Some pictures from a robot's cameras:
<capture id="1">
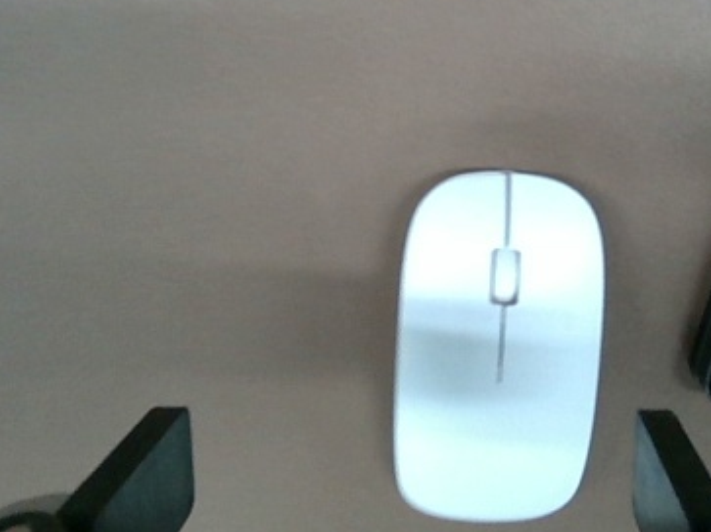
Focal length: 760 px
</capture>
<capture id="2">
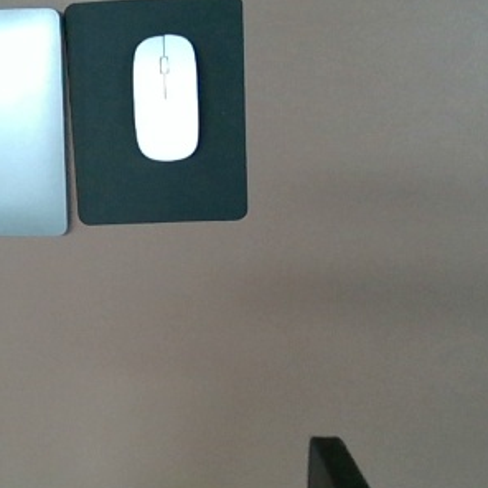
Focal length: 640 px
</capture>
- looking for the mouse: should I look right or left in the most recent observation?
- left
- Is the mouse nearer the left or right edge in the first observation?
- right
